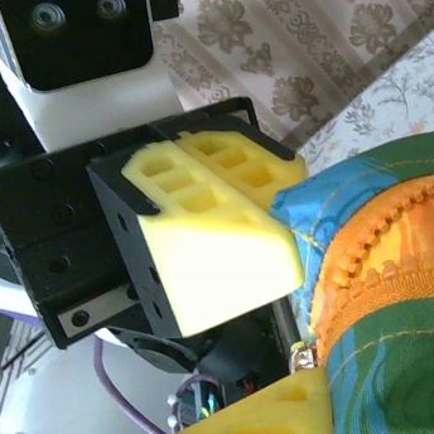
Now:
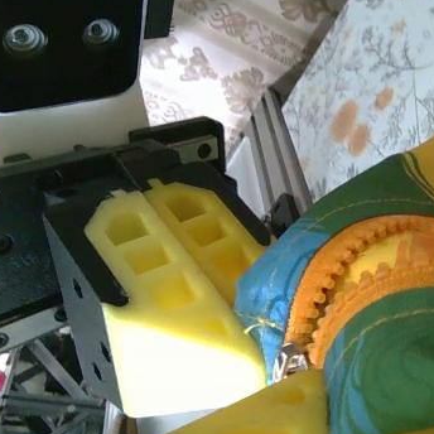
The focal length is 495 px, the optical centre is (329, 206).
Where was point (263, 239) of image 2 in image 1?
moved
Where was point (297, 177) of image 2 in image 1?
hidden
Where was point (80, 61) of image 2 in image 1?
moved
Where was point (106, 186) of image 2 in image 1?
moved
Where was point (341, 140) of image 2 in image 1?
hidden
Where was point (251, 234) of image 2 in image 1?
moved
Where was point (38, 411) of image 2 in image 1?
out of view
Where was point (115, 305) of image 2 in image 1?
moved
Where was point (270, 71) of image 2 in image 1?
hidden
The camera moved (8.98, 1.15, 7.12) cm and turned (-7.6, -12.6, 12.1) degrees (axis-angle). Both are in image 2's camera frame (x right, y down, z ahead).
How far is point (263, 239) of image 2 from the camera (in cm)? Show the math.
In image 1: it moved, so can't triangulate
Depth by eye: about 14.1 cm
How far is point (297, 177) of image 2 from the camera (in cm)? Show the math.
In image 1: hidden, so can't triangulate
Depth by eye: about 48.5 cm
